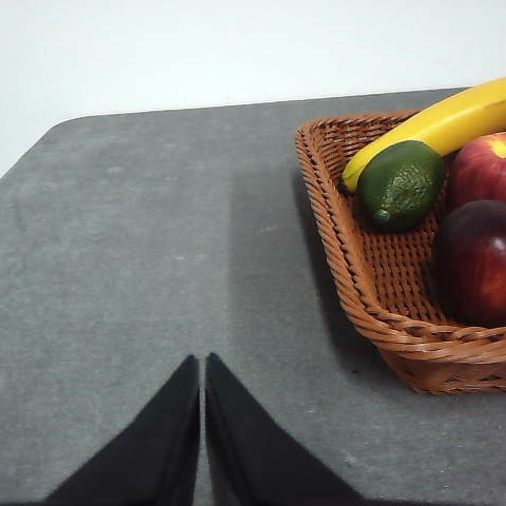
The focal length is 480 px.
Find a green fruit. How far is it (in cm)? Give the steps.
Location: (400, 181)
Opposite edges: (372, 220), (428, 148)
Size in the image = √((428 − 372)² + (220 − 148)²) = 91 px
Physical size ≈ 6.8 cm
Distance = focal length × physical size ÷ size in the image = 480 × 6.8 ÷ 91 = 35.9 cm
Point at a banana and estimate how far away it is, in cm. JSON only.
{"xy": [447, 120], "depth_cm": 38.1}
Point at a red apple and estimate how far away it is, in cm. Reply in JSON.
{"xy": [494, 168], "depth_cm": 29.9}
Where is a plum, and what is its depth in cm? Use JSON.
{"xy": [486, 260], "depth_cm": 24.6}
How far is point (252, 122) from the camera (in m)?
0.63
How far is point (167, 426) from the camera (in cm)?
8.7
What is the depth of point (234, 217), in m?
0.42
